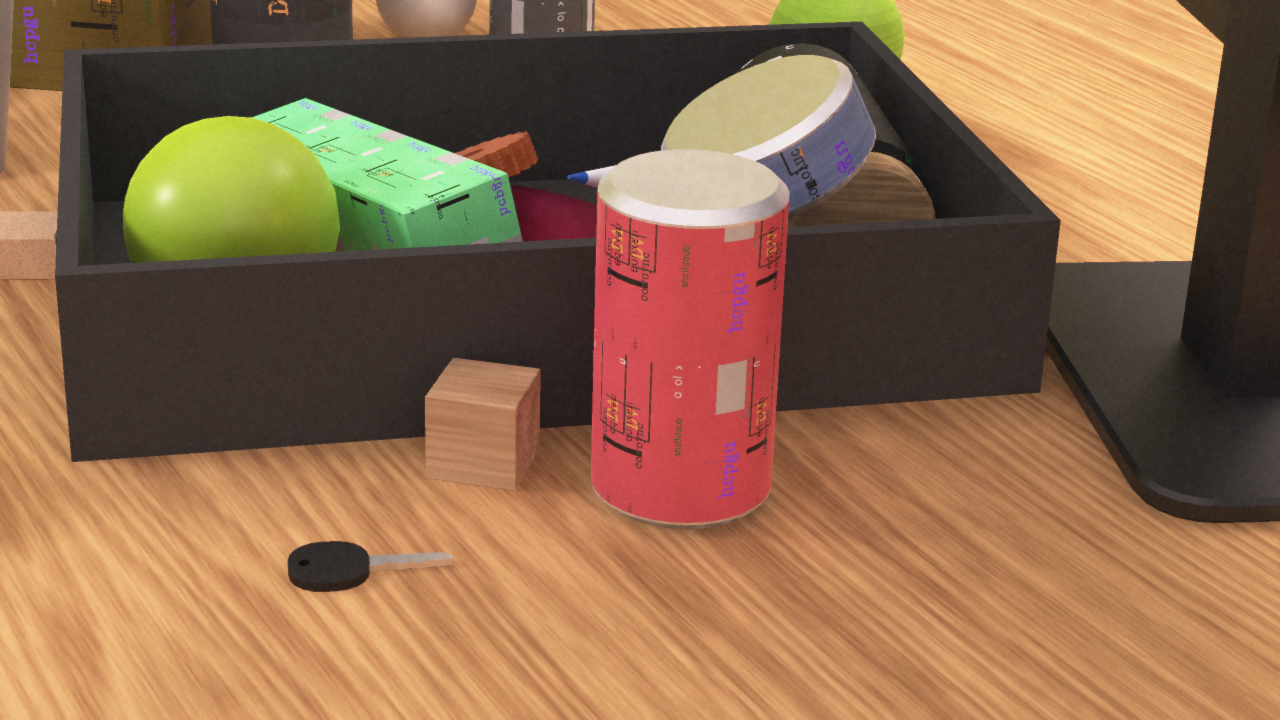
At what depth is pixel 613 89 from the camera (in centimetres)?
108.9

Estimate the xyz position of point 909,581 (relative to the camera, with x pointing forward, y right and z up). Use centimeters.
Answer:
(77.8, 9.3, -7.6)

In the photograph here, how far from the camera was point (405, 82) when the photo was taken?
106.5 cm

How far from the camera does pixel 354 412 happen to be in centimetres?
85.2

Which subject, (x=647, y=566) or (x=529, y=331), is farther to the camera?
(x=529, y=331)

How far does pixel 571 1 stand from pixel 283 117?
0.939 ft

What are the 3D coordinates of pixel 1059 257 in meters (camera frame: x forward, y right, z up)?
(1.041, 0.193, 0.047)

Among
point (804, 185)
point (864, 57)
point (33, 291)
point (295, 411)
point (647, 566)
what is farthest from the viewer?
point (864, 57)

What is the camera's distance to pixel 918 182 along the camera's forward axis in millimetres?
953

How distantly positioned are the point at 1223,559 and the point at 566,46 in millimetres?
427

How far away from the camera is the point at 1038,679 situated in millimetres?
725

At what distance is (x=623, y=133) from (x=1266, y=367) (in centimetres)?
34.9

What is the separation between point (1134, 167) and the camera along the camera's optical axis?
1.151 meters

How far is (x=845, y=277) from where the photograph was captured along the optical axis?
2.860 feet

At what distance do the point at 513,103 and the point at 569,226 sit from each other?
0.092 metres

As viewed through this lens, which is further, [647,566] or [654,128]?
[654,128]

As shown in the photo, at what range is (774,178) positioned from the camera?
781mm
